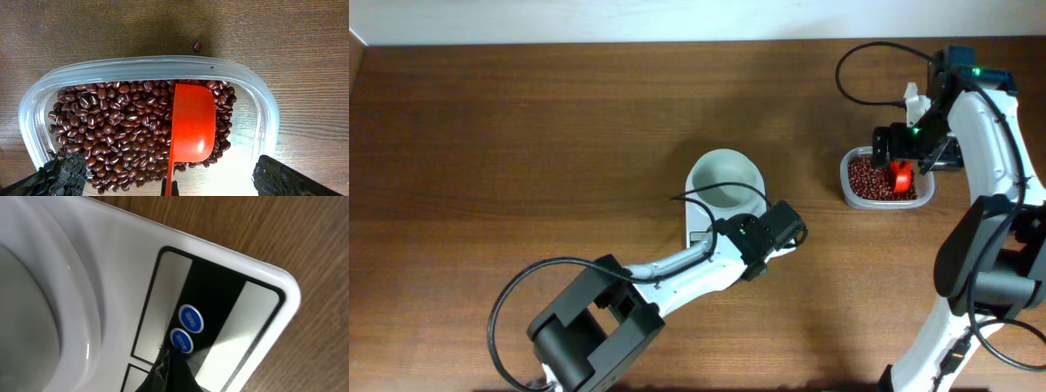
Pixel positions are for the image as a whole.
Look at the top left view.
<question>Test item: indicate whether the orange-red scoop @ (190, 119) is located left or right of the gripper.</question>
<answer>Right.</answer>
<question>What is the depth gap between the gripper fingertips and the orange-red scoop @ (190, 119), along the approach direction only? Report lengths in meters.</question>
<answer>0.025 meters.</answer>
